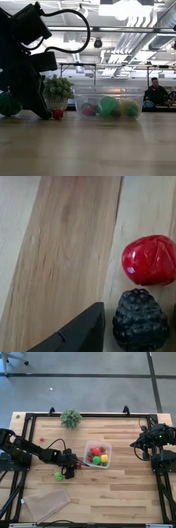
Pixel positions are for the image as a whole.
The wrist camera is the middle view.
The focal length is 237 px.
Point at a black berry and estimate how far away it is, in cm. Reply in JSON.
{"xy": [140, 322], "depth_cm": 9.5}
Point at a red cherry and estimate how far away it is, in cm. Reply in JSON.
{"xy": [151, 260], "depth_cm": 9.8}
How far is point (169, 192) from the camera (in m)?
0.13
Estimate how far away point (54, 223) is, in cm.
12.0
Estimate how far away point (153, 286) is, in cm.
11.4
